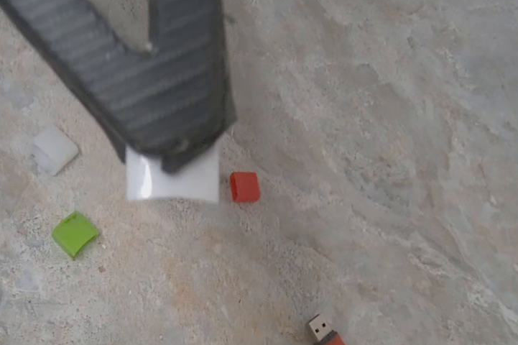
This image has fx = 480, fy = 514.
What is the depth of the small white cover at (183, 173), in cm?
8.3
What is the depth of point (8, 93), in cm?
27.8
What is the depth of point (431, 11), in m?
0.440
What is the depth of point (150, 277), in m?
0.275
